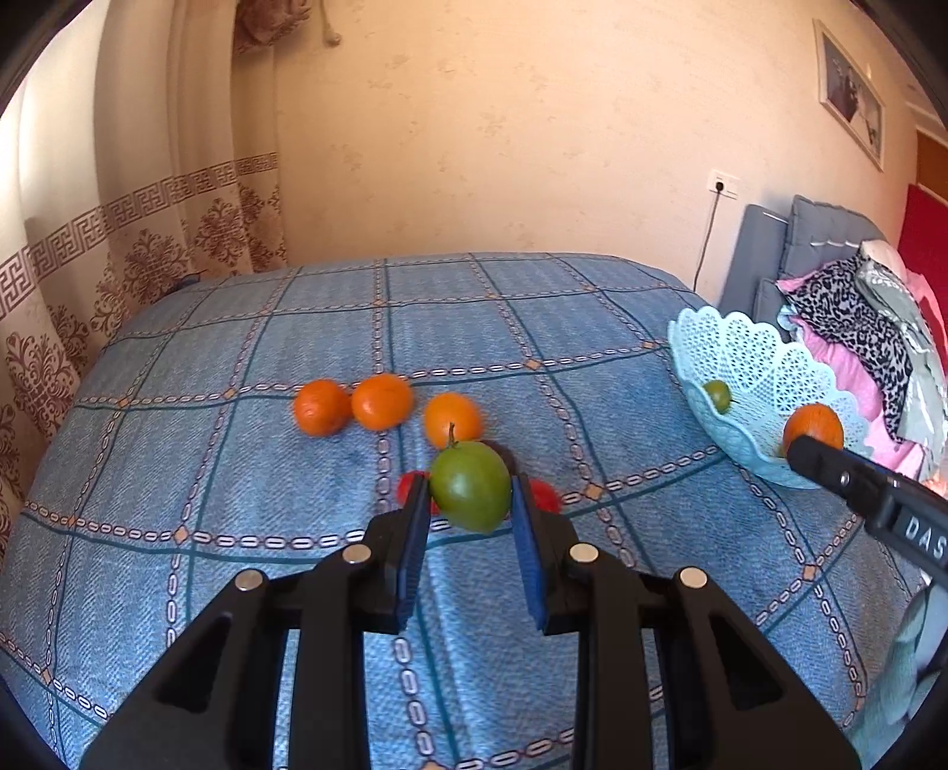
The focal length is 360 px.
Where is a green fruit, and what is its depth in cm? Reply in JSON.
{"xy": [468, 477], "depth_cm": 11.1}
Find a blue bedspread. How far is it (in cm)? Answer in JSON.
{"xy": [179, 474], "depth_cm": 18.3}
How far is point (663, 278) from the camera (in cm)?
47.2
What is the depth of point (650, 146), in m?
0.89
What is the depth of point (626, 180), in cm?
97.2
